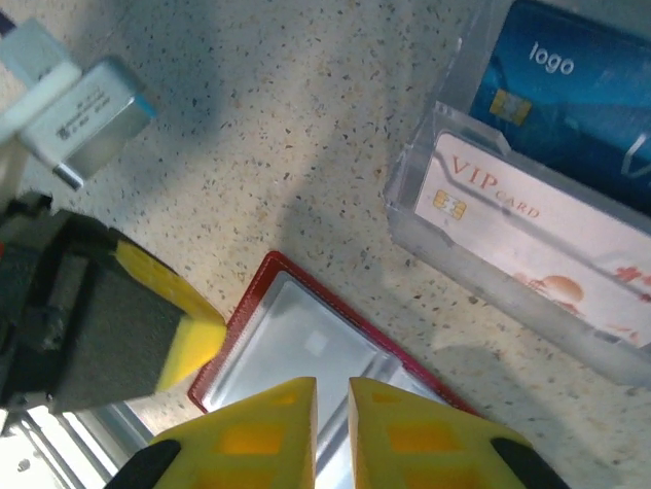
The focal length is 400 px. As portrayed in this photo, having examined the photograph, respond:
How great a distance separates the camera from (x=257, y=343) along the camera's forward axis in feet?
0.664

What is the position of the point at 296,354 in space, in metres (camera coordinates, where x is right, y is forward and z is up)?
(-0.014, 0.193, -0.053)

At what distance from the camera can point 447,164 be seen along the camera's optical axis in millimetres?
130

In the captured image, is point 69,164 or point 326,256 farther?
point 326,256

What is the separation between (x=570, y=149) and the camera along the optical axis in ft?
0.384

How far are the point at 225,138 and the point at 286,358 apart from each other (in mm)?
119

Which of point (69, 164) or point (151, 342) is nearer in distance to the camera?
point (69, 164)

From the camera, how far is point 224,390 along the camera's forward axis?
213 millimetres

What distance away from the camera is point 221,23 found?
0.212 meters

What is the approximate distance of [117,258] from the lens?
0.509 ft

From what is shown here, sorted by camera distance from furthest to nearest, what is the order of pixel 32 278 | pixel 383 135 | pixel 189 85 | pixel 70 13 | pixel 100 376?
1. pixel 70 13
2. pixel 189 85
3. pixel 383 135
4. pixel 100 376
5. pixel 32 278

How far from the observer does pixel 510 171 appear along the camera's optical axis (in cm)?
11.7

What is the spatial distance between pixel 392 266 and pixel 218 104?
12.6 cm

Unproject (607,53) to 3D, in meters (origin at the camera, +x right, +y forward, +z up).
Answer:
(0.069, 0.098, 0.047)

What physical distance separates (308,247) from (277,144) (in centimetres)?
5.4

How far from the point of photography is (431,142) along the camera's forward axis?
12.9 centimetres

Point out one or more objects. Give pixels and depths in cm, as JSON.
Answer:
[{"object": "blue credit card", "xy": [572, 90], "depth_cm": 10.8}]

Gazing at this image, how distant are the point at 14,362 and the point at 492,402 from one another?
0.182 metres
